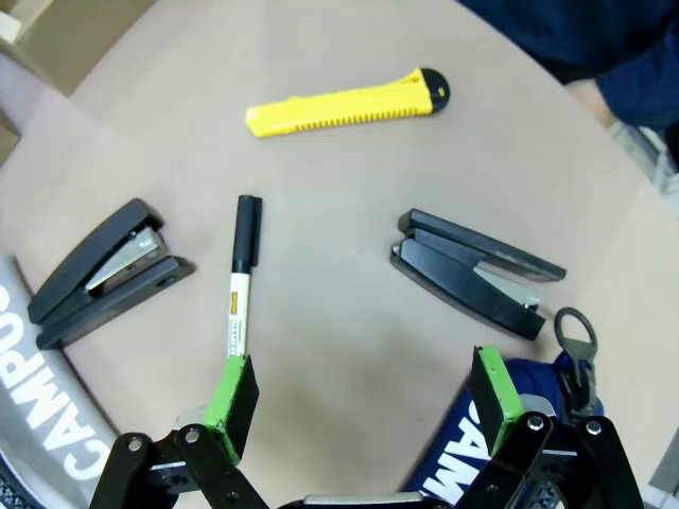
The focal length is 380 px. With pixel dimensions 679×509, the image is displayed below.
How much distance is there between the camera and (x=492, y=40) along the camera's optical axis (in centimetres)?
28.2

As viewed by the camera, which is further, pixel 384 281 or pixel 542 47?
pixel 542 47

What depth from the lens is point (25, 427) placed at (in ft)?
0.544

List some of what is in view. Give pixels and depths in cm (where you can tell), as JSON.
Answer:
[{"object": "yellow utility knife", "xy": [350, 102], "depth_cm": 24.8}, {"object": "black marker", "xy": [242, 276], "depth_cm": 23.1}, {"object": "navy pouch", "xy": [476, 462]}, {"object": "black stapler", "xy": [106, 274], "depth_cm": 20.8}]

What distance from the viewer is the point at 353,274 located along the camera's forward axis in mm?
249

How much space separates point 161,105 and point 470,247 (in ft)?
0.777

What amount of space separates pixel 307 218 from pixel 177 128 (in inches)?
4.48

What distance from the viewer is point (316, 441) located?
0.236 metres

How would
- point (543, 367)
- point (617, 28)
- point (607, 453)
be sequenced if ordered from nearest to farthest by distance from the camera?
point (607, 453)
point (543, 367)
point (617, 28)

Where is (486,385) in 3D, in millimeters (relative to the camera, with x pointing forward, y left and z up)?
(114, -47, -39)

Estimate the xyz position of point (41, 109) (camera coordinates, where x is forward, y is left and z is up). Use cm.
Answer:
(23.3, 24.6, 12.7)

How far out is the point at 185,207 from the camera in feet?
0.789

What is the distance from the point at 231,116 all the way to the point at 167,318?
144 millimetres

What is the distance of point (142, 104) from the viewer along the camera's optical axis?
24.3cm

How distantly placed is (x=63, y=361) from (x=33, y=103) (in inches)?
8.46

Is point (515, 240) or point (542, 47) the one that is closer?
point (515, 240)

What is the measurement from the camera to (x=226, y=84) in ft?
0.824

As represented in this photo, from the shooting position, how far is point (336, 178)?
254mm
